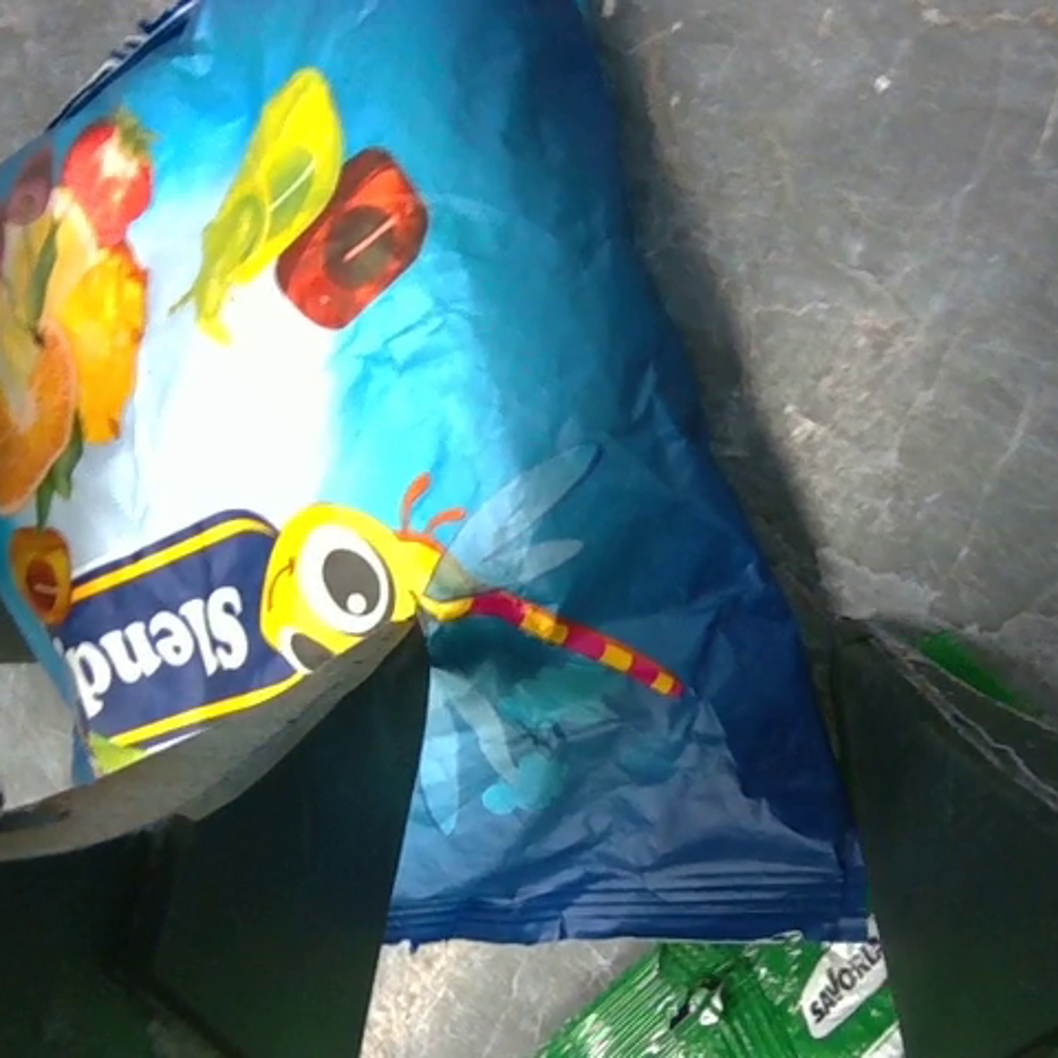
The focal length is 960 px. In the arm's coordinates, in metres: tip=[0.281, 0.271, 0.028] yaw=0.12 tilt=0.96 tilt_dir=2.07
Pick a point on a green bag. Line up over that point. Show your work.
Green bag: pixel (781, 997)
Where the gripper would land: (626, 639)
Error right in the image ≈ 0.021 m
Error up in the image ≈ -0.057 m
Image right, in the arm's axes = (cos(yaw), sin(yaw)) = (cos(0.12), sin(0.12)) = (0.993, 0.120)
Image up, in the arm's axes = (-sin(yaw), cos(yaw)) = (-0.120, 0.993)
Move = error right × image right + error up × image up = 0.021 × (0.993, 0.120) + (-0.057) × (-0.120, 0.993) = (0.028, -0.054) m
Target = tip + move = (0.281, 0.271) + (0.028, -0.054) = (0.309, 0.217) m
Distance to move = √(0.028² + (-0.054)²) = 0.061 m
Already lined up (within 0.02 m)? 0.061 ≥ 0.02, so no
